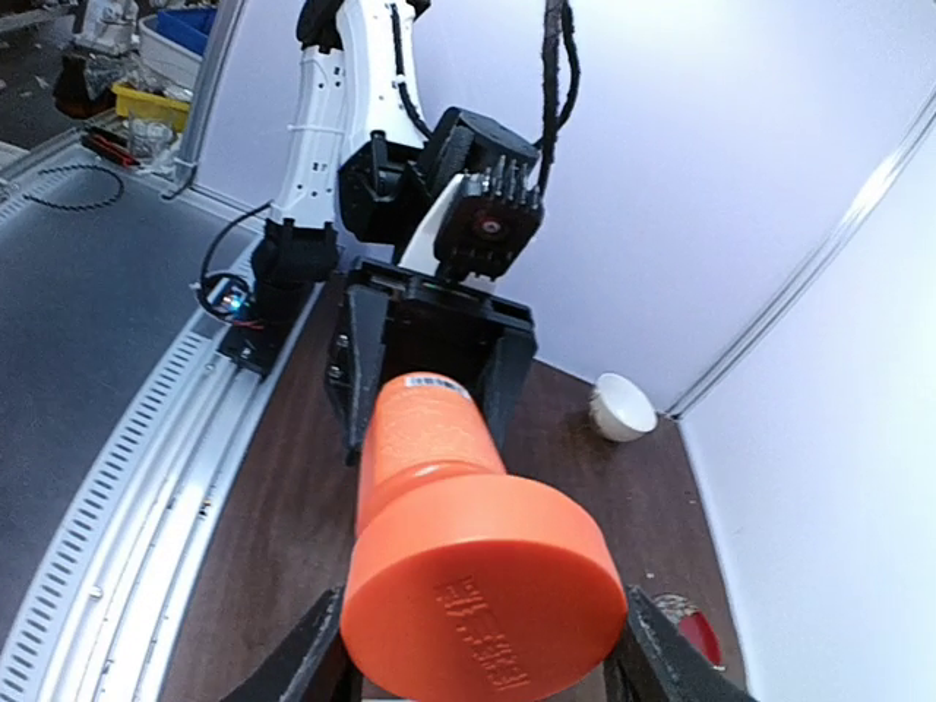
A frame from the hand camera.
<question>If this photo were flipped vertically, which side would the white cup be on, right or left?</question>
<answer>right</answer>
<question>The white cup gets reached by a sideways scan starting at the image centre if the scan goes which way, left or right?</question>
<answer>right</answer>
